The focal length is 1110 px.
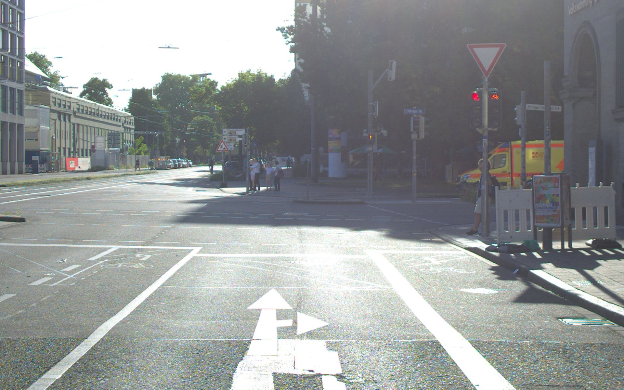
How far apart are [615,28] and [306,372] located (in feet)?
64.9

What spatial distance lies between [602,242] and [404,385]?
12.3m

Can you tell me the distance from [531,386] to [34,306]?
5809 millimetres

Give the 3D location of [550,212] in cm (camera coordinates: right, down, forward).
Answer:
(412, 36, 1909)

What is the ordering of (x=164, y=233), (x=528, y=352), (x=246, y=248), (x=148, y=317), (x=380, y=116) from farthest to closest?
(x=380, y=116) > (x=164, y=233) > (x=246, y=248) > (x=148, y=317) > (x=528, y=352)

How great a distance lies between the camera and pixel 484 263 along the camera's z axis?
1831cm

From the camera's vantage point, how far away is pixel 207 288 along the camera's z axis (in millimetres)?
13864

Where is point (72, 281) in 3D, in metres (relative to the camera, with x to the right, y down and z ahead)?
(-2.99, 1.14, 14.04)

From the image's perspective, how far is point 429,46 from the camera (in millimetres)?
63201

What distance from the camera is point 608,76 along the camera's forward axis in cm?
2642

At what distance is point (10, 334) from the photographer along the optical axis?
32.1 feet

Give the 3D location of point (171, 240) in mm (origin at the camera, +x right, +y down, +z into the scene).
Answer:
(-2711, 971, 21771)

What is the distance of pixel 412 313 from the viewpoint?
11.8 m

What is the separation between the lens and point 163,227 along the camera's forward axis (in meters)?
25.7

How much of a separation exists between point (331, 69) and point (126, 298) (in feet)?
167

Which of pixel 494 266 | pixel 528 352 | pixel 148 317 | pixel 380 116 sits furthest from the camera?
pixel 380 116

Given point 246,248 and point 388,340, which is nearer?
point 388,340

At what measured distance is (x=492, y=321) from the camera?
11.3 metres

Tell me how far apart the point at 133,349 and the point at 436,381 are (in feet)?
8.48

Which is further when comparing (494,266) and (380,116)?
(380,116)

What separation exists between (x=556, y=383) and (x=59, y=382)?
138 inches

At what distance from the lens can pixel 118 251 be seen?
62.9 feet

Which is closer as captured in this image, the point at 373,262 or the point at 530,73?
the point at 373,262
